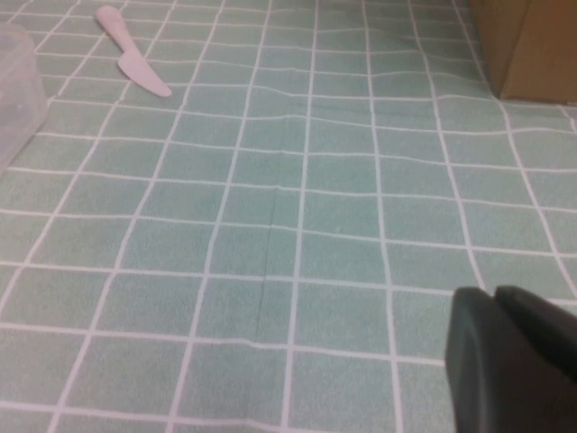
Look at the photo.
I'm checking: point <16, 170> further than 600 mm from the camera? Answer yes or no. No.
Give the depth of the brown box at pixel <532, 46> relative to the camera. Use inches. 15.1 in.
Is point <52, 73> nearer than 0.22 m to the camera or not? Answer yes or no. No.
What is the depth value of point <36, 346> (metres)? 0.250 m.
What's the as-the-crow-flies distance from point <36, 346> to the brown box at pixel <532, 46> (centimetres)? 36.4 cm.
